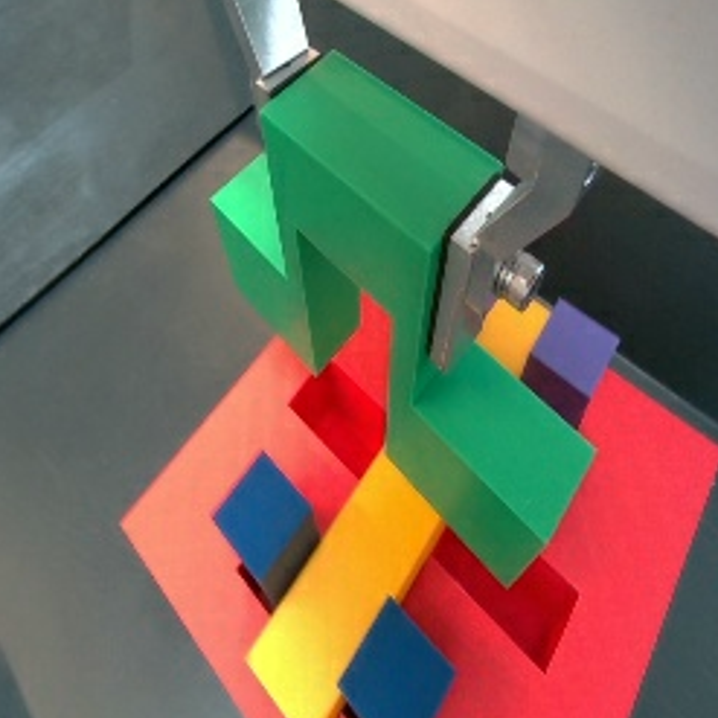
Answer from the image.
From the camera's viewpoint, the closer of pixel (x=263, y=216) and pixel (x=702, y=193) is pixel (x=702, y=193).
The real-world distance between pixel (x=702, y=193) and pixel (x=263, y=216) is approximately 15.9 cm.
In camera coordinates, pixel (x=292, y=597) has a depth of 19.2 cm.
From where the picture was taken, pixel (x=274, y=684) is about 17.8 cm away.
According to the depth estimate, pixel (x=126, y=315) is 36.8 cm from the camera.
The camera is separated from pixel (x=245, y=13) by 12.8 cm.
